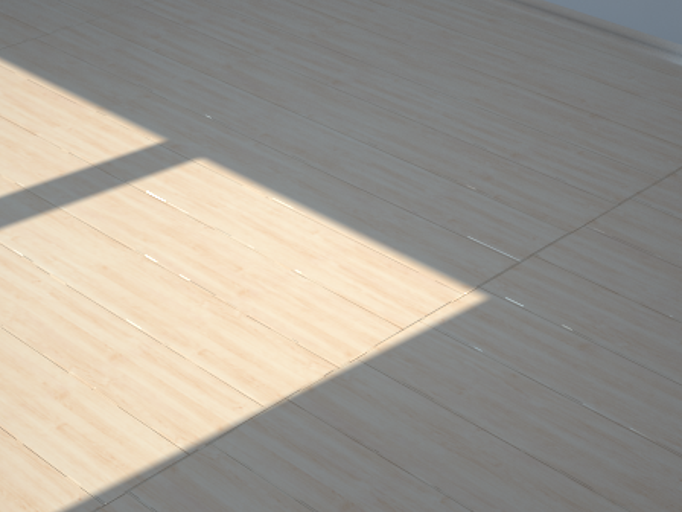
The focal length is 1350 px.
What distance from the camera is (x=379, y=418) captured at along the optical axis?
3.27 meters

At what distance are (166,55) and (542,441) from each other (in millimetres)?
2608

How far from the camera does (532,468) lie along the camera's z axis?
3113 mm

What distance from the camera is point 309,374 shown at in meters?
3.43

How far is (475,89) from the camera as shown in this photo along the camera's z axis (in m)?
4.99

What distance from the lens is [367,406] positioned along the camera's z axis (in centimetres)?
332

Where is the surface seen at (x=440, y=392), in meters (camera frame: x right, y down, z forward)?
(0.25, 0.34, 3.37)

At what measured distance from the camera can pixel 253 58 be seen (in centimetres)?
520

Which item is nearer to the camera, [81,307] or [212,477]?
[212,477]

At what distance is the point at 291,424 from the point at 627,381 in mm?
873

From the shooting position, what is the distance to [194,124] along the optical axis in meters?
4.70

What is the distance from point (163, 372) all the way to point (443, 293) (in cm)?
84

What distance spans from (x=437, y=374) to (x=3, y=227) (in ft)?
4.76

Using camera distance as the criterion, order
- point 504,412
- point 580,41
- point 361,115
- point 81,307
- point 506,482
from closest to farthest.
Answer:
1. point 506,482
2. point 504,412
3. point 81,307
4. point 361,115
5. point 580,41

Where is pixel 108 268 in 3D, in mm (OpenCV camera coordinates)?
(-660, 39, 3866)

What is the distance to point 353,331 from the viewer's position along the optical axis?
360cm

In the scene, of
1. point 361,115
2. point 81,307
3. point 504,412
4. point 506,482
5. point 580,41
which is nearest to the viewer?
point 506,482

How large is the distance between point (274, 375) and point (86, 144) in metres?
1.48

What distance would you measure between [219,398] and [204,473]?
0.29 m

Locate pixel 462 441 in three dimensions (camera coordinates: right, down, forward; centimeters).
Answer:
(29, 44, 320)

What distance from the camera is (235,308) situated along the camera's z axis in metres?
3.69

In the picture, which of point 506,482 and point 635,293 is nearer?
point 506,482

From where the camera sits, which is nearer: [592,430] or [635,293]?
[592,430]
